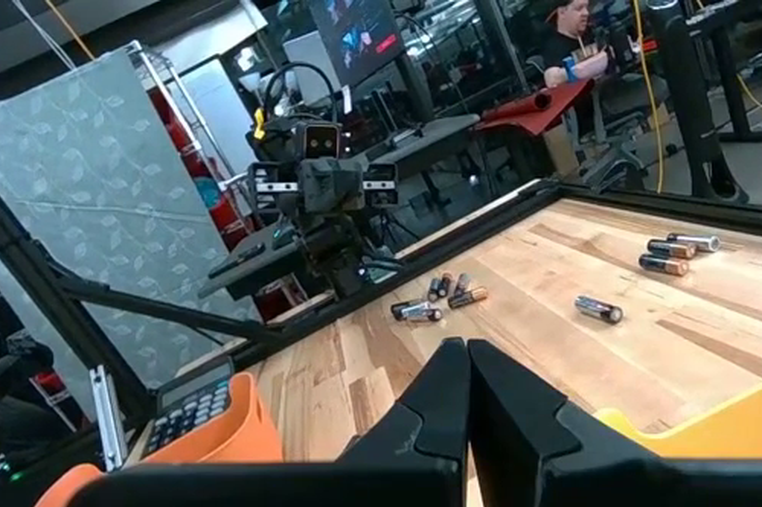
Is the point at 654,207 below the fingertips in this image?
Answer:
no
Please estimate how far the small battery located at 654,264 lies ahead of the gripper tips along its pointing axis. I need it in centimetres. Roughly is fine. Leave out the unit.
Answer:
35
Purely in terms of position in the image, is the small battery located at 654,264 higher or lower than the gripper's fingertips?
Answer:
higher
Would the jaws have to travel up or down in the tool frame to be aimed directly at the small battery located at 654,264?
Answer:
down
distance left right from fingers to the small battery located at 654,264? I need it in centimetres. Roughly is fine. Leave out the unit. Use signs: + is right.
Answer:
21
